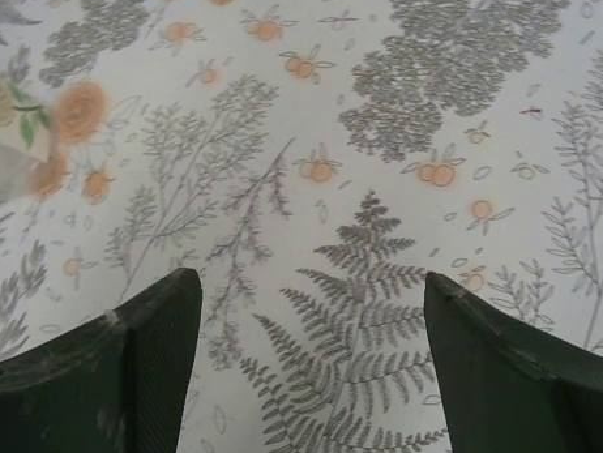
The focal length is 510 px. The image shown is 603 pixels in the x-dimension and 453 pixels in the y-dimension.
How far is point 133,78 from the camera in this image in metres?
0.309

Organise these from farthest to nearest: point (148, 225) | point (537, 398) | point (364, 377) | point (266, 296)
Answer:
1. point (148, 225)
2. point (266, 296)
3. point (364, 377)
4. point (537, 398)

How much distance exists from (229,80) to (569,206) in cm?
18.9

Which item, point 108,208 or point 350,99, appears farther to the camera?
point 108,208

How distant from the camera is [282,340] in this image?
244mm

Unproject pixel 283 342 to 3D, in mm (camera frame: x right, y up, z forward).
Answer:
(-8, -55, 244)

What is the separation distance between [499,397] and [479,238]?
0.507 feet

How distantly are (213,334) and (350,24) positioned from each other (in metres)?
0.181

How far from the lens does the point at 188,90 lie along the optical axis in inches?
11.64

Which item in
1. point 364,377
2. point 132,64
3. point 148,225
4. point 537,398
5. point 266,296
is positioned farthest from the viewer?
point 132,64

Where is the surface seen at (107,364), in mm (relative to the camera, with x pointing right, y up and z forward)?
(-33, -23, 86)

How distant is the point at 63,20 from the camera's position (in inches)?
13.32

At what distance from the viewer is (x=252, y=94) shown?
0.929 feet

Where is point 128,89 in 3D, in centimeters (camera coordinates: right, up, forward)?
(-10.5, 8.3, 30.8)

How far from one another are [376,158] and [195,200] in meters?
0.099

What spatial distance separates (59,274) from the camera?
11.33 inches

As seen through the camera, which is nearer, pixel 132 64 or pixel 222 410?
pixel 222 410

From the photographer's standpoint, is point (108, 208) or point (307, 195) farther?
point (108, 208)

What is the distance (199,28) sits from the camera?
1.002 ft

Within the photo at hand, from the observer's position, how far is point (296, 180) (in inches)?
10.35

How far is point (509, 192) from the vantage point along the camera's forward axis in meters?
0.233
